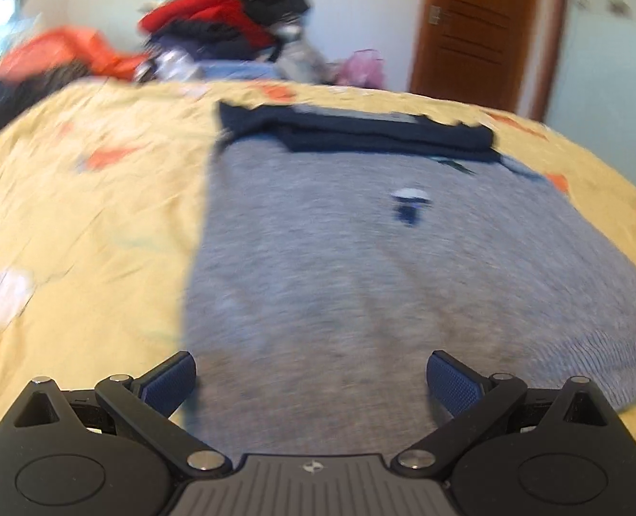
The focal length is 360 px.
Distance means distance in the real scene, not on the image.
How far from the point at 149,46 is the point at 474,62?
2137 mm

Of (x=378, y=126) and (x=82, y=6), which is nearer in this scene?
(x=378, y=126)

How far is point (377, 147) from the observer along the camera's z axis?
0.405m

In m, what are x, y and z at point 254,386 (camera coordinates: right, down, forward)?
(-0.028, 0.056, 0.149)

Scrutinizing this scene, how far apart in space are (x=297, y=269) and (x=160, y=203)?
13.5 cm

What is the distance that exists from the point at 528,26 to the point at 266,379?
2.981 meters

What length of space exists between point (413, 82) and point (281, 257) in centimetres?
248.9

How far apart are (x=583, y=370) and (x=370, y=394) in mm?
134

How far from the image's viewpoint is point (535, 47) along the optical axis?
1.996 m

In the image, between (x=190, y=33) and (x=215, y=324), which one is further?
(x=190, y=33)

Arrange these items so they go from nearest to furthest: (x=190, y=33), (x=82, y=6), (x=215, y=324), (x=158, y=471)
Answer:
(x=158, y=471) < (x=215, y=324) < (x=190, y=33) < (x=82, y=6)

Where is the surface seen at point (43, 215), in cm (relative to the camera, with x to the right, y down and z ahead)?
(-23.5, -3.9, 24.1)

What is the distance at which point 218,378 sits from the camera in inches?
5.92

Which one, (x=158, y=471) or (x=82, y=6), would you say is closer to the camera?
(x=158, y=471)

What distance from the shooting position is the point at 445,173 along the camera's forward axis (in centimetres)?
38.1

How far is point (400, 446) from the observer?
0.131 metres

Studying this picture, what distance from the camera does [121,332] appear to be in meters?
0.166

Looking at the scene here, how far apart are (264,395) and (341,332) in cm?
5.4

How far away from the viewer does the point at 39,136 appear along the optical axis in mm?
420

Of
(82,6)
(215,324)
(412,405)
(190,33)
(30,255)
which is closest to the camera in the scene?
(412,405)

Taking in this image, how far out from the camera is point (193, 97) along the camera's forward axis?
0.556 m

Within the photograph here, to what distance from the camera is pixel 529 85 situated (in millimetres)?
2172

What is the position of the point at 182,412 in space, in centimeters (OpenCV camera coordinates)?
(-5.7, 6.5, 13.4)
